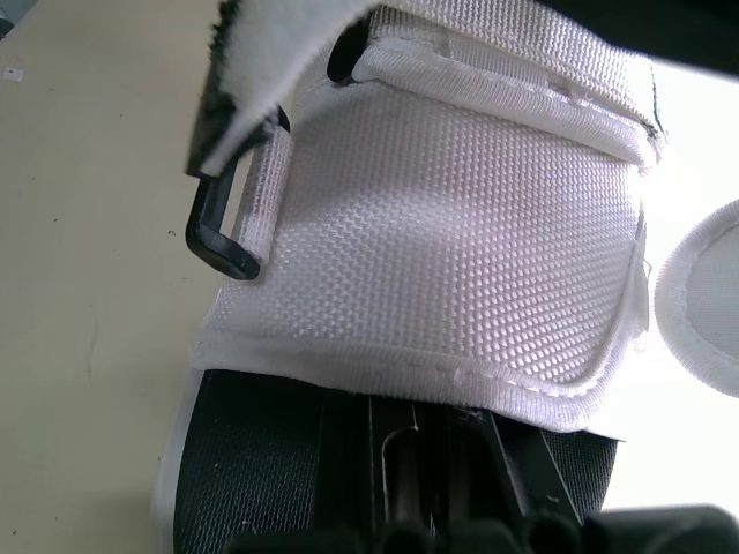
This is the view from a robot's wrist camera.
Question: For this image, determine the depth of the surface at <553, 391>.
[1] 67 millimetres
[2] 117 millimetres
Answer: 1

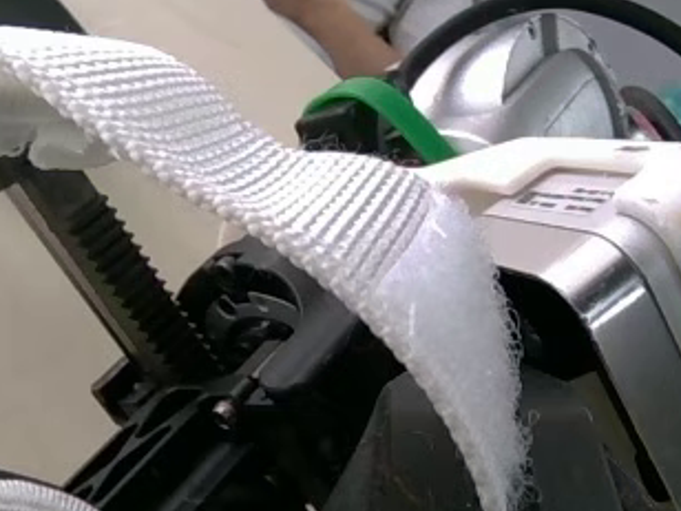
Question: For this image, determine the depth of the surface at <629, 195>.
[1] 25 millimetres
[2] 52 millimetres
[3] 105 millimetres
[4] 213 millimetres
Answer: 3

